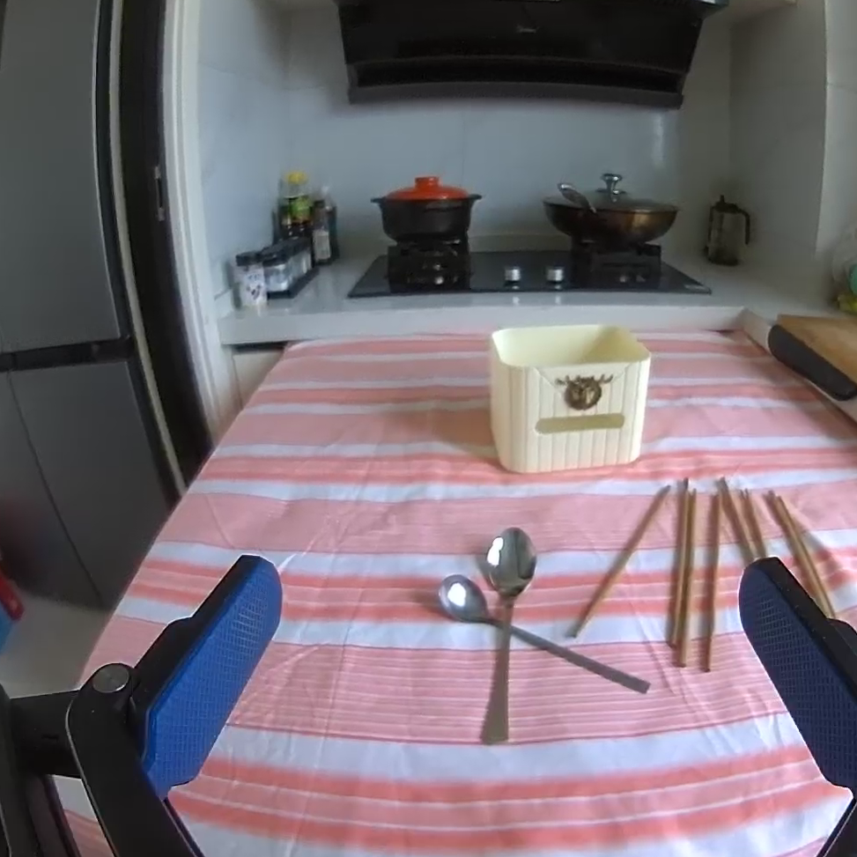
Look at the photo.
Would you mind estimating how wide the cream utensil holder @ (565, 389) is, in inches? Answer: 6.5 in.
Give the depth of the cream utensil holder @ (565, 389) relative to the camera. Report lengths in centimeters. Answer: 54.8 cm.
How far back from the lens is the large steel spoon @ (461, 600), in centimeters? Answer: 39.8 cm.
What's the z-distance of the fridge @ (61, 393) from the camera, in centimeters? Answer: 88.9 cm.
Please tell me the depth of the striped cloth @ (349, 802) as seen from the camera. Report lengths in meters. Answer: 0.252 m.
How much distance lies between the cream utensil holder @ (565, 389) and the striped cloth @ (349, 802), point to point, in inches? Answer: 16.5 in.
